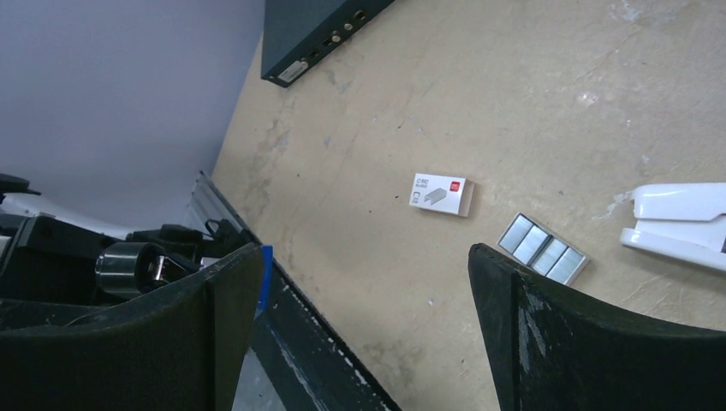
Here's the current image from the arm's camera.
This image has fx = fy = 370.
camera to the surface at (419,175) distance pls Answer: 33.8 centimeters.
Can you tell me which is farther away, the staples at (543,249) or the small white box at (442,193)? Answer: The small white box.
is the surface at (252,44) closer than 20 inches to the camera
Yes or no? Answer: No.
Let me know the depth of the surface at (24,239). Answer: 22.4 centimeters.
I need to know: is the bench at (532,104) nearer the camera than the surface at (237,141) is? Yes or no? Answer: Yes.
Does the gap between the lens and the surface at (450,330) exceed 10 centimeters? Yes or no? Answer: Yes.
